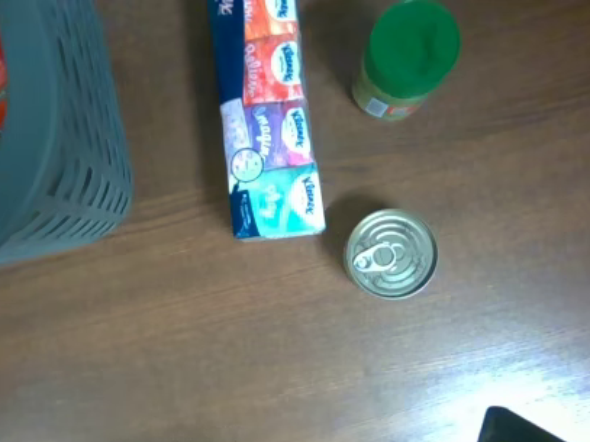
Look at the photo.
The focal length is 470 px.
In the camera image, which side of the green-lidded jar seen at 413,45, left or right, is the one farther from the gripper?
right
Judging by the camera image, is 'the gripper is not to the right of the green-lidded jar seen at 413,45' true or false?
true
